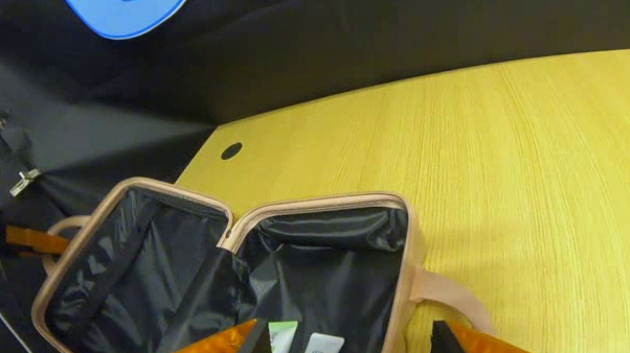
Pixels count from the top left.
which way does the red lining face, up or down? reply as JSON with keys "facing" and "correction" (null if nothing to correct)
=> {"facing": "up", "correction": "the lining is black, not red"}
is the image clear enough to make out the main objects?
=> Yes, it's a little soft, but the main objects are easy to make out.
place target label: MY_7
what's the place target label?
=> The place target label is MY_7.
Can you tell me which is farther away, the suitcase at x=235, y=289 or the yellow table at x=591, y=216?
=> the suitcase
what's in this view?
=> An open pinkish-beige case with a black lining sits on a yellow wood-grain table against black fabric, with orange gripper parts at the bottom edge and part of a blue object at the top.
